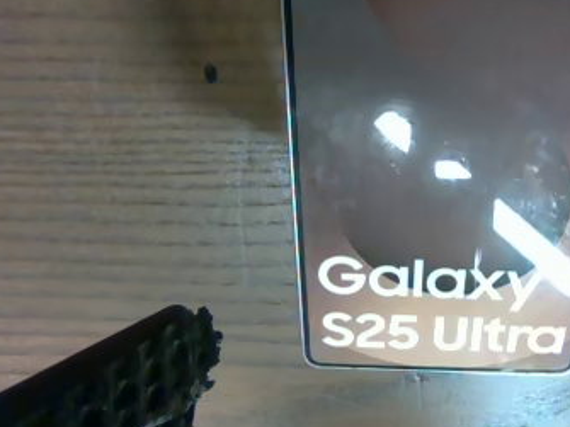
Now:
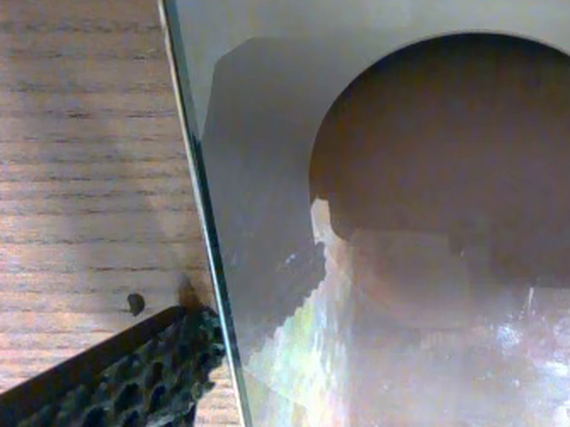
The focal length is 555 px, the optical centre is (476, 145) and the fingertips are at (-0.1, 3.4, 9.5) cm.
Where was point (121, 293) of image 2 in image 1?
[200, 65]
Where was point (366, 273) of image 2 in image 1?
[396, 25]
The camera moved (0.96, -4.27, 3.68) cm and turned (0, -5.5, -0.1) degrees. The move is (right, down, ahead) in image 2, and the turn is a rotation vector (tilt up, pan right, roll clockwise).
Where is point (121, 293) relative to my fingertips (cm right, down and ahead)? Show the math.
Match in image 1: (200, 65)
Lens distortion: small
Corrected for the turn = (200, 65) rotated by (0, 5.5, 0.1) degrees = (264, 68)
Disparity in y = 68 − 293 = -225 px
Pixels from centre = 68 − 145 = -77 px
Depth = (focal length × move down − pixels from centre × move ahead) ÷ disparity = (555 × (-4.27) − (-77) × 3.68) ÷ (-225) = (-2369.85 − (-283.36)) ÷ (-225) = -2086.49 ÷ (-225) = 9.3 cm
Right of the camera = (x − centre x) × depth ÷ focal length = (121 − 476) × 9.3 ÷ 555 = -5.9 cm
Down from the camera = (y − centre y) × depth ÷ focal length = (293 − 145) × 9.3 ÷ 555 = 2.5 cm
From the fingertips = (right, down, depth) − fingertips = (-5.9, 2.5, 9.3) − (-0.1, 3.4, 9.5) = (-5.8, -0.9, -0.2) cm
Is that point where the fingertips would close? no
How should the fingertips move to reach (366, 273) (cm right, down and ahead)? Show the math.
Match in image 1: (396, 25)
Lens distortion: small
Corrected for the turn = (396, 25) rotated by (0, 5.5, 0.1) degrees = (450, 26)
Disparity in y = 26 − 273 = -247 px
Pixels from centre = 26 − 145 = -119 px
Depth = (focal length × move down − pixels from centre × move ahead) ÷ disparity = (555 × (-4.27) − (-119) × 3.68) ÷ (-247) = (-2369.85 − (-437.92)) ÷ (-247) = -1931.93 ÷ (-247) = 7.8 cm
Right of the camera = (x − centre x) × depth ÷ focal length = (366 − 476) × 7.8 ÷ 555 = -1.5 cm
Down from the camera = (y − centre y) × depth ÷ focal length = (273 − 145) × 7.8 ÷ 555 = 1.8 cm
From the fingertips = (right, down, depth) − fingertips = (-1.5, 1.8, 7.8) − (-0.1, 3.4, 9.5) = (-1.4, -1.6, -1.7) cm
Is that point where the fingertips would close? no
